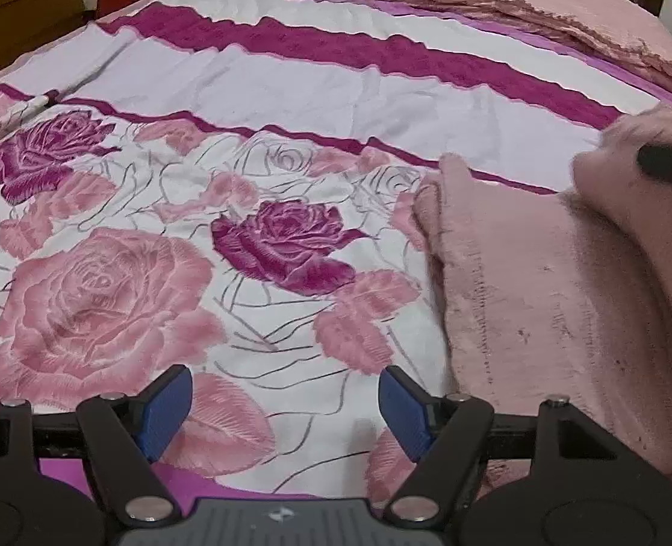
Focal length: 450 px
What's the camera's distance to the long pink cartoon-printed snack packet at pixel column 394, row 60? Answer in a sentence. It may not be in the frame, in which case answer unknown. unknown
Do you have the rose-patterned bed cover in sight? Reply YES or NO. YES
